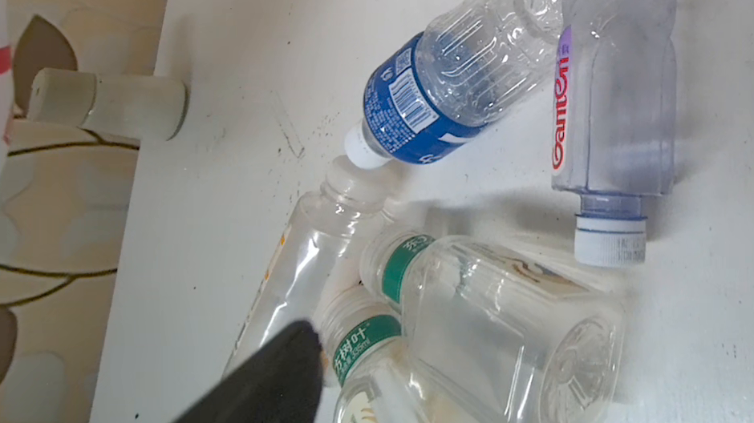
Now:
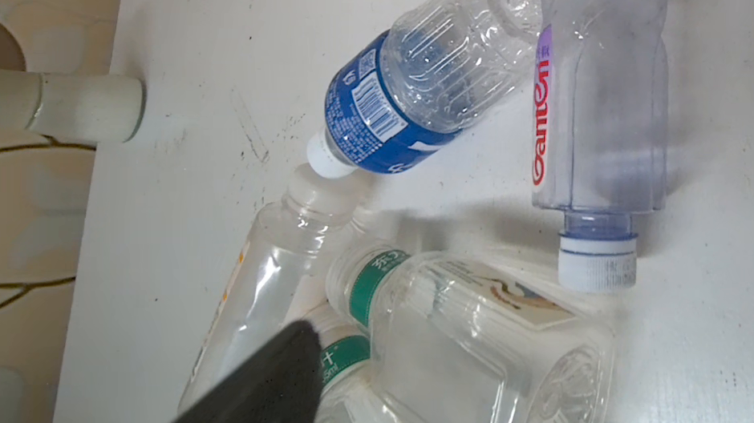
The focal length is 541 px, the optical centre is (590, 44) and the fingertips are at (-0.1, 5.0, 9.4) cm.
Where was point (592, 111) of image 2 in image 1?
[606, 105]
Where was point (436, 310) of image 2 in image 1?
[463, 285]
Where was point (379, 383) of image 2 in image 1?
[409, 353]
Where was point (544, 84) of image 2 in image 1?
[564, 79]
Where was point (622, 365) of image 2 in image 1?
[632, 339]
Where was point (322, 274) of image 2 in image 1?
[356, 257]
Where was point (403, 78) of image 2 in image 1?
[436, 74]
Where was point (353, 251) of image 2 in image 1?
[384, 237]
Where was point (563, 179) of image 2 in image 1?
[580, 164]
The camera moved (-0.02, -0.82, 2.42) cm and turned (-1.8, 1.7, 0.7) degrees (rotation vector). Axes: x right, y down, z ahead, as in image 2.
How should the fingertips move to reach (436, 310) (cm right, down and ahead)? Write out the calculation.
Match in image 1: (463, 285)
Lens distortion: small
Corrected for the turn = (463, 285) rotated by (1.8, -1.7, -0.7) degrees = (451, 268)
Parallax in y = 268 − 310 = -42 px
Pixels from centre = 268 − 44 = 224 px
Depth = (focal length × move down − pixels from centre × move ahead) / parallax = (541 × (-0.82) − 224 × 2.42) / (-42) = (-443.62 − 542.08) / (-42) = -985.7 / (-42) = 23.5 cm
Right of the camera ≈ -6.7 cm
Down from the camera ≈ 10.9 cm
Offset = (right, down, depth) − fingertips = (-6.7, 10.9, 23.5) − (-0.1, 5.0, 9.4) = (-6.6, 5.9, 14.1) cm
Between the fingers? no
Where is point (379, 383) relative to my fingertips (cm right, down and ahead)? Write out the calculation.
Match in image 1: (409, 353)
Lens distortion: small
Corrected for the turn = (409, 353) rotated by (1.8, -1.7, -0.7) degrees = (398, 336)
Parallax in y = 336 − 383 = -47 px
Pixels from centre = 336 − 44 = 292 px
Depth = (focal length × move down − pixels from centre × move ahead) / parallax = (541 × (-0.82) − 292 × 2.42) / (-47) = (-443.62 − 706.64) / (-47) = -1150.26 / (-47) = 24.5 cm
Right of the camera ≈ -9.6 cm
Down from the camera ≈ 14.5 cm
Offset = (right, down, depth) − fingertips = (-9.6, 14.5, 24.5) − (-0.1, 5.0, 9.4) = (-9.5, 9.5, 15.1) cm
Between the fingers? no
